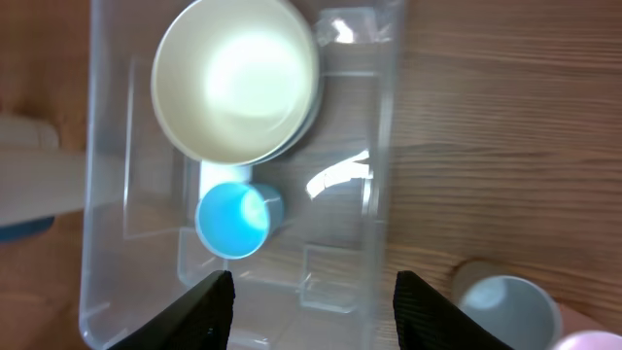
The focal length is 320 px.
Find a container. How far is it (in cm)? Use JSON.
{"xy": [307, 281], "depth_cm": 38.9}
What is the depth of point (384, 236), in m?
0.366
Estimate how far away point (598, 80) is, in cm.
31.3
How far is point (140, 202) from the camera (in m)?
0.444
